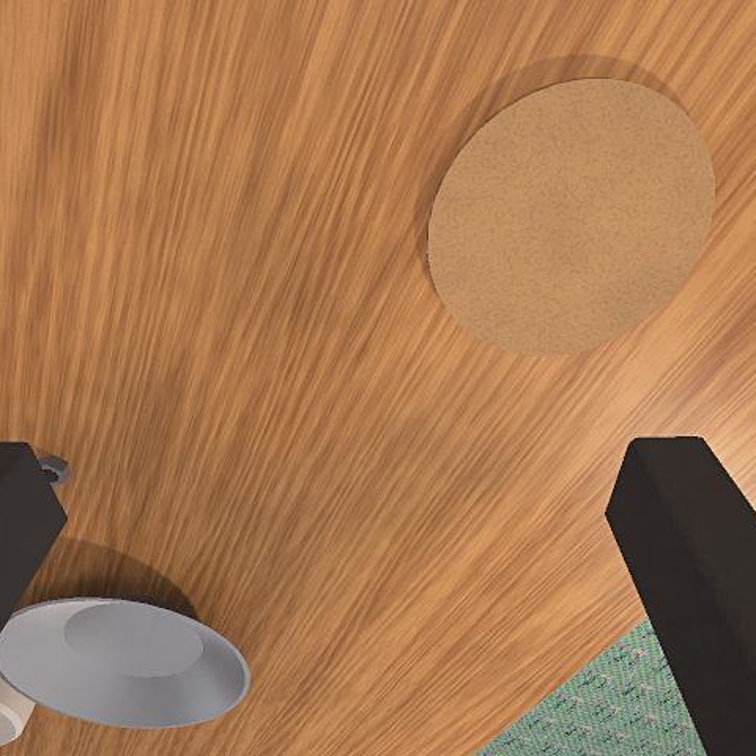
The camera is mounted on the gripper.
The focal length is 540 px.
For this image, determine the depth of the plate at 120,662.
352 mm
Sideways move to line up with the plate at 120,662, please.
left: 161 mm
How far to the left or right of where the gripper is pointing is the coaster at 570,216?
right: 75 mm
From the tips of the fingers, how far forward along the approach axis is the coaster at 570,216?
113 mm
Robot, how far forward along the gripper's pointing direction is the nut at 55,466 from your fingertips?
107 mm
